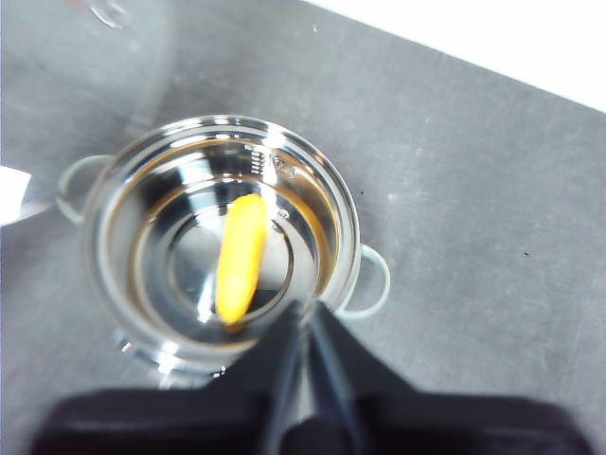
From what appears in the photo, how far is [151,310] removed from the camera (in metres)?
0.407

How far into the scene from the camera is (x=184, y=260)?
0.480 metres

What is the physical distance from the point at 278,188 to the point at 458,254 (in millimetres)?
248

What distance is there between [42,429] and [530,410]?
0.063 metres

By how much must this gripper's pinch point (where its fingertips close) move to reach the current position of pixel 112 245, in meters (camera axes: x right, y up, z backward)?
(-0.177, 0.008, -0.249)

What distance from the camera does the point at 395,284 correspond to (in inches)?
20.41

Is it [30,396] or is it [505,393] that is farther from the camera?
[505,393]

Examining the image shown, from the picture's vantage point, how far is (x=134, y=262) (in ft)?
1.378

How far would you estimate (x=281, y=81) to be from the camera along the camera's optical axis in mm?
615

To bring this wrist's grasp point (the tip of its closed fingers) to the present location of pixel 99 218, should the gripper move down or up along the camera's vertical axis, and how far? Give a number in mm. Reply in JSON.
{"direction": "up", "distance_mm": 33}

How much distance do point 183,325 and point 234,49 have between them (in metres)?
0.407

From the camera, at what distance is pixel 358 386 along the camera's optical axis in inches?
3.17

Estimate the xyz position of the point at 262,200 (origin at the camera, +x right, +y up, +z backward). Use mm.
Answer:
(-54, 29, -479)

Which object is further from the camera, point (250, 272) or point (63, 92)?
point (63, 92)

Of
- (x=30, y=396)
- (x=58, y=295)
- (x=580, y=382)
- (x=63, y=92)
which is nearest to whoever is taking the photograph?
(x=30, y=396)

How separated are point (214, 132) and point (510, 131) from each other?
0.447 m

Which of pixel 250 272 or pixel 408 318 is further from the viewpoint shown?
pixel 408 318

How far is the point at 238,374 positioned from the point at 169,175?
1.228 feet

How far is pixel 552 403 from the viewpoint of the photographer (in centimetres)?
48.6

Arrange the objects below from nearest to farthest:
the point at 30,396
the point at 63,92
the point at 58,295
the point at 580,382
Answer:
the point at 30,396 < the point at 58,295 < the point at 580,382 < the point at 63,92

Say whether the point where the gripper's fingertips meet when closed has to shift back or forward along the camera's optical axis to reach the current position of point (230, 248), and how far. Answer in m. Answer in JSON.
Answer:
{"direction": "forward", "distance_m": 0.305}

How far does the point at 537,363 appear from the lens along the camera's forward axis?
502 mm

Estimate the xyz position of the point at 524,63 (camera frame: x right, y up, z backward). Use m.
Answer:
(0.316, 0.240, -0.635)

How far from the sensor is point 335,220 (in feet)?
1.324

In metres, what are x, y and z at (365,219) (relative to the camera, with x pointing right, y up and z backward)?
(0.070, 0.009, -0.548)

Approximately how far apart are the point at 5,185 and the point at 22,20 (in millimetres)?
265

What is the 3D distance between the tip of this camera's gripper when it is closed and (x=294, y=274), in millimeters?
361
